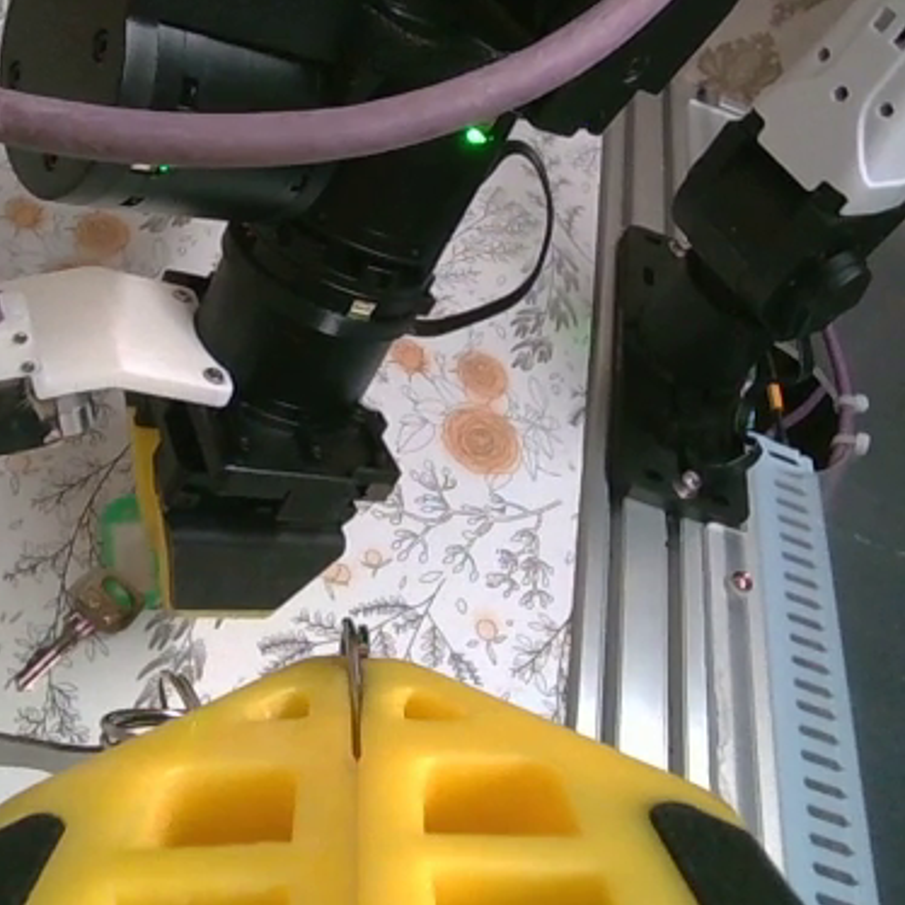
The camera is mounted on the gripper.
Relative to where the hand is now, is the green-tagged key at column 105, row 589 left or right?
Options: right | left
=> left
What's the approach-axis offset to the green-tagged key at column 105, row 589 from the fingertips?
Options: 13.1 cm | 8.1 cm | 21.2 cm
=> 21.2 cm
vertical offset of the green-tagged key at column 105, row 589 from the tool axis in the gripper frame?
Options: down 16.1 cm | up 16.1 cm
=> down 16.1 cm
